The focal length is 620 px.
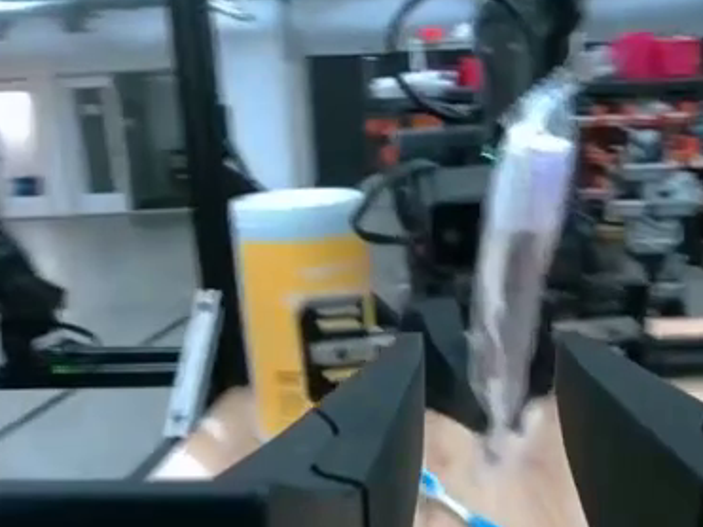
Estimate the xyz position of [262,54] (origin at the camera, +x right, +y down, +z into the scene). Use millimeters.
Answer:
(-709, -1712, 5092)

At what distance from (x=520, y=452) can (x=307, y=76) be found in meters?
4.89

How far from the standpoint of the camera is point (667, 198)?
1975 mm

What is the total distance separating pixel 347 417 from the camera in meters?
0.07

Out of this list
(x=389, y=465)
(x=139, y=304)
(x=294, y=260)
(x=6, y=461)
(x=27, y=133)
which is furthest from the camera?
(x=27, y=133)

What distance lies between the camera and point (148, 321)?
3.76 metres

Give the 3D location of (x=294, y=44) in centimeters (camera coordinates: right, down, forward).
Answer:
(-44.6, -177.9, 503.0)

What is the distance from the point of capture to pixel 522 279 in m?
0.18

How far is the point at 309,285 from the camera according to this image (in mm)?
478

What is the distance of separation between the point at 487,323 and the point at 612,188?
2072mm

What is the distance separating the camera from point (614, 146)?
6.690 ft

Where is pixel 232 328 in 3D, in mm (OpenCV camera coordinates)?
(-121, 68, 658)

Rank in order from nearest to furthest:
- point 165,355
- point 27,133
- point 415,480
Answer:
point 415,480 < point 165,355 < point 27,133

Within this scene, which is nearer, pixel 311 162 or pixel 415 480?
pixel 415 480

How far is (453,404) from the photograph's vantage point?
25.9 cm

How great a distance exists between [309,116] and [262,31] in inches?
30.88

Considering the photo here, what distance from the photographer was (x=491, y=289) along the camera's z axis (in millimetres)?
186

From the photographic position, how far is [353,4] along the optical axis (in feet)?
16.04

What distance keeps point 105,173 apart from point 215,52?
5260 mm

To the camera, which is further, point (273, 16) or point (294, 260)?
point (273, 16)

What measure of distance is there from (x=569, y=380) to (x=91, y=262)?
5.40 m

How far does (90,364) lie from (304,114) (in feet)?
15.02

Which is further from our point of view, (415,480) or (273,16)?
(273,16)
